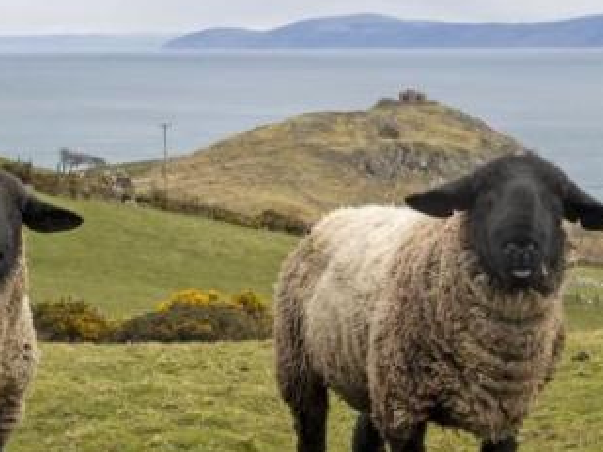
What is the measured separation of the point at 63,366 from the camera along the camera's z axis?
19017 mm

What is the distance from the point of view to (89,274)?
4044cm

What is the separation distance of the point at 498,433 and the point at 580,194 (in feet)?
5.65

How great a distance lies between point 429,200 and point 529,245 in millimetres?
857

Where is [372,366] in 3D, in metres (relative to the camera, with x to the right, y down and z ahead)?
(0.50, 0.98, 10.37)

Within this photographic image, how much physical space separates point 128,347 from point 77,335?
5.95 m

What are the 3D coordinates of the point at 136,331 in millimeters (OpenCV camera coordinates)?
(-2929, 1889, 26741)

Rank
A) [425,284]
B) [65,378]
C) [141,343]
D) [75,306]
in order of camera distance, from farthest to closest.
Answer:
[75,306] > [141,343] > [65,378] > [425,284]

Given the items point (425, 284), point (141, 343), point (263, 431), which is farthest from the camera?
point (141, 343)

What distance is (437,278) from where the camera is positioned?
10169mm

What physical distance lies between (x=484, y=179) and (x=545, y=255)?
729mm

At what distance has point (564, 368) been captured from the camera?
1764 cm

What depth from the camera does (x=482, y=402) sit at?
9.97 meters

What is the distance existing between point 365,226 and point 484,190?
6.85ft

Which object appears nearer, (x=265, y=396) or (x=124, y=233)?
(x=265, y=396)

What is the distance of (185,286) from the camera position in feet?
135

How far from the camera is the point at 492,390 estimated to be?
999 centimetres

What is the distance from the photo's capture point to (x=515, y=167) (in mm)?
9910

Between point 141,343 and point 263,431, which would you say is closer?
point 263,431

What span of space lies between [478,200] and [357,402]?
2.02m

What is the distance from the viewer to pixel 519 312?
9871mm

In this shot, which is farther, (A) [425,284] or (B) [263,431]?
(B) [263,431]

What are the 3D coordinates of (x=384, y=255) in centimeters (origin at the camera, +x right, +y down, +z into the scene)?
(62, 22, 1109)
